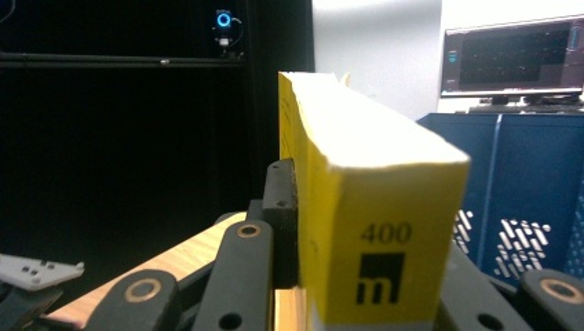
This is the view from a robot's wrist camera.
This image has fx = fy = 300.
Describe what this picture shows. A black robotic gripper holds up a yellow and white object above a wooden surface, with a dark backdrop, a blue panel and a monitor behind it.
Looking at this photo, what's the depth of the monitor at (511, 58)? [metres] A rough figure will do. Maybe 1.5 m.
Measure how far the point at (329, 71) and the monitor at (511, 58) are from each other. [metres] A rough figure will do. About 1.0 m, straight-line.
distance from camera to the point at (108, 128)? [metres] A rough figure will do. 1.2 m, roughly.
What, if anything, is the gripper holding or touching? The gripper is holding a yellow object with a white top.
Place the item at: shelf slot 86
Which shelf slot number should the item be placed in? The item should go in shelf slot 86.
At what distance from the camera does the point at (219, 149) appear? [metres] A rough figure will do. The depth is 1.7 m.
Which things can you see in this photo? There is a yellow and white object, black gripper fingers, a wooden surface, a monitor, a blue panel with slots and a small device with a glowing blue ring.
